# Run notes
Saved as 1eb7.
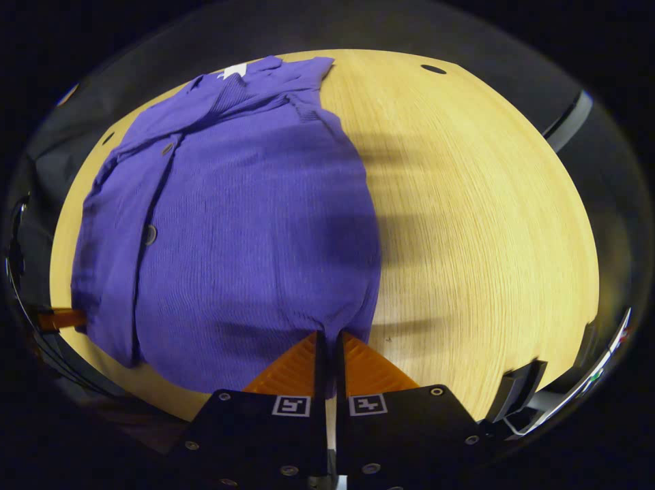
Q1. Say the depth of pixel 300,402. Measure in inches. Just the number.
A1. 2.5

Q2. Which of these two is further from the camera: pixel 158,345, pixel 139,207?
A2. pixel 139,207

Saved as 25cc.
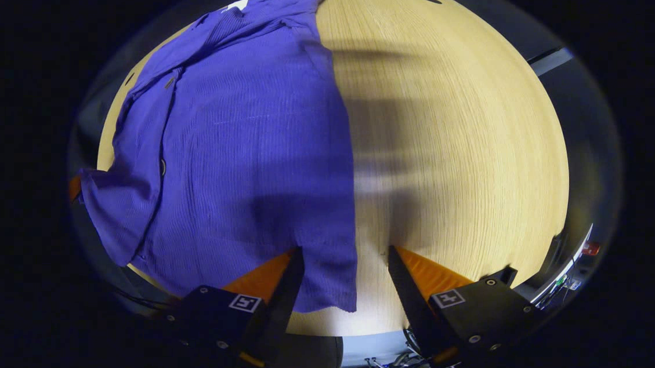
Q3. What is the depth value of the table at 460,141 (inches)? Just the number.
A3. 4.9

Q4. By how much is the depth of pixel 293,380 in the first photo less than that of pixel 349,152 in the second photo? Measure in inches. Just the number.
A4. 1.9

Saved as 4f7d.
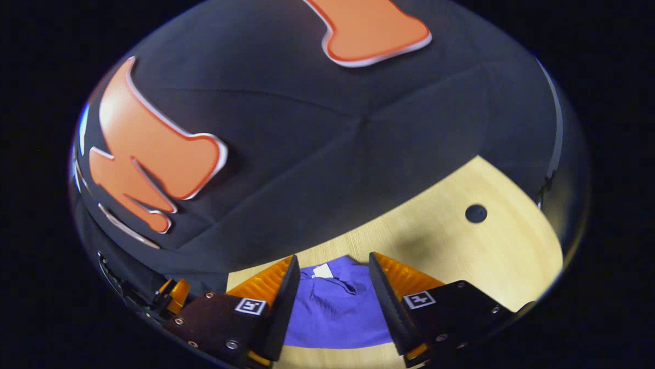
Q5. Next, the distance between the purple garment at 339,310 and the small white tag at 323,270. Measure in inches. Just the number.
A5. 5.3

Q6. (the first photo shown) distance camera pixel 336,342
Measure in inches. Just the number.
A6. 5.0

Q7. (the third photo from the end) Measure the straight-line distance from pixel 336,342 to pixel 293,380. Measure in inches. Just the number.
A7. 1.9

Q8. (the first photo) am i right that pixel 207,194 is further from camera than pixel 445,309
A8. Yes

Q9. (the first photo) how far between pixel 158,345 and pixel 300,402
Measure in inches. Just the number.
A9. 5.8

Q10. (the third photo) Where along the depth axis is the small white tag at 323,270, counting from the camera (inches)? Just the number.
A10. 16.0

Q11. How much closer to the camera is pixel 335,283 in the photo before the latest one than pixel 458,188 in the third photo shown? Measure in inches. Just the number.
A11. 9.2

